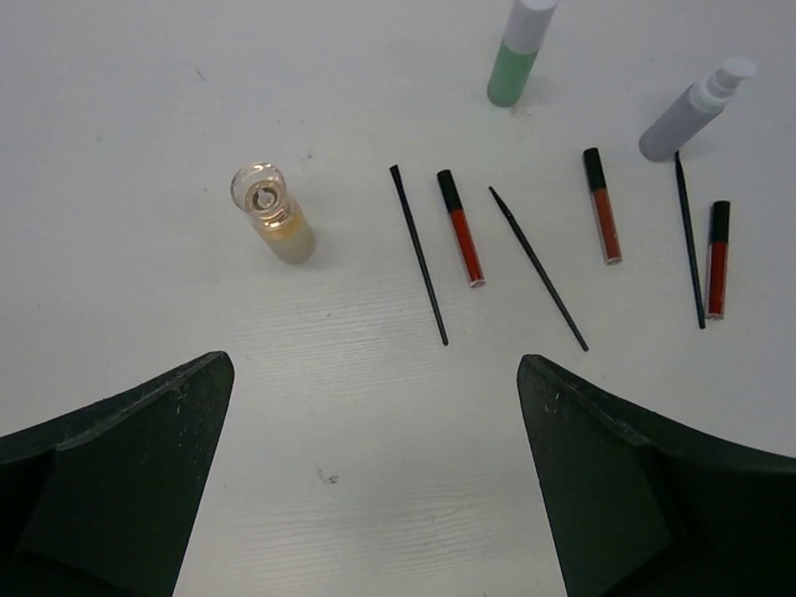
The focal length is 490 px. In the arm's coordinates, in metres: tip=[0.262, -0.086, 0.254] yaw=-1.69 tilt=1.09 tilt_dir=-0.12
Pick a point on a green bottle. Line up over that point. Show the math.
Green bottle: at (518, 64)
Where the gripper would land: (382, 389)
Offset right in the picture ~ 0.105 m
Offset up in the picture ~ 0.252 m
Picture right, in the arm's axes = (cos(yaw), sin(yaw)) = (cos(-1.69), sin(-1.69)) = (-0.119, -0.993)
Picture up, in the arm's axes = (-sin(yaw), cos(yaw)) = (0.993, -0.119)
Move = offset right * picture right + offset up * picture up = 0.105 * (-0.119, -0.993) + 0.252 * (0.993, -0.119) = (0.238, -0.134) m
Goal = tip + move = (0.262, -0.086) + (0.238, -0.134) = (0.500, -0.220) m
Length of the move = sqrt(0.238**2 + (-0.134)**2) = 0.273 m
Lined up before the move (within 0.02 m)? 0.273 >= 0.02, so no
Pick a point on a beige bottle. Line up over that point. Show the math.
Beige bottle: at (273, 213)
Where the gripper would land: (382, 389)
Offset right in the picture ~ -0.070 m
Offset up in the picture ~ 0.107 m
Picture right, in the arm's axes = (cos(yaw), sin(yaw)) = (cos(-1.69), sin(-1.69)) = (-0.119, -0.993)
Picture up, in the arm's axes = (-sin(yaw), cos(yaw)) = (0.993, -0.119)
Move = offset right * picture right + offset up * picture up = -0.070 * (-0.119, -0.993) + 0.107 * (0.993, -0.119) = (0.115, 0.057) m
Goal = tip + move = (0.262, -0.086) + (0.115, 0.057) = (0.377, -0.029) m
Length of the move = sqrt(0.115**2 + 0.057**2) = 0.128 m
Lined up before the move (within 0.02 m)? 0.128 >= 0.02, so no
